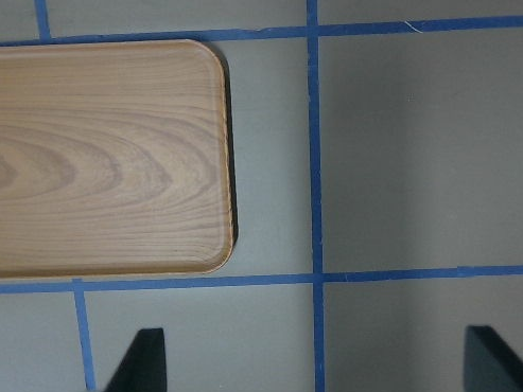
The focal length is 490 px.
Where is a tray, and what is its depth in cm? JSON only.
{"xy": [81, 155], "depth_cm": 47.0}
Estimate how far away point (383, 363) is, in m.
0.515
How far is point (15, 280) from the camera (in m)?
0.497
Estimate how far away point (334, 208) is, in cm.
48.0
